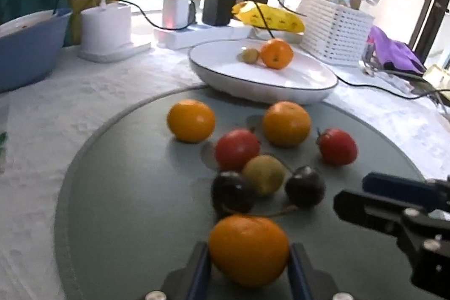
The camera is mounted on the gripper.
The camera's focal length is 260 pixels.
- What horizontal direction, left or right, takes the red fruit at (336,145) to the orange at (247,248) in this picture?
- Left.
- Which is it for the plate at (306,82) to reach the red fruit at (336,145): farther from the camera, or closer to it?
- Closer.
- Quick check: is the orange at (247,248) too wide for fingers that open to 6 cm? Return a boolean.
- False
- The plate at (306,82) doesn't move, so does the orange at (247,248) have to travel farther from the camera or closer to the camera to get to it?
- Farther.
